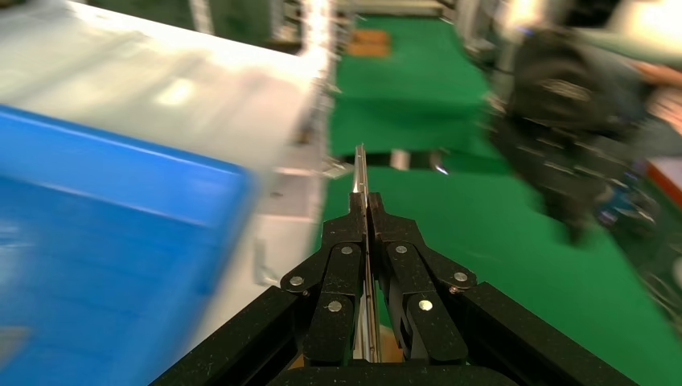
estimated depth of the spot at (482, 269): 630 millimeters
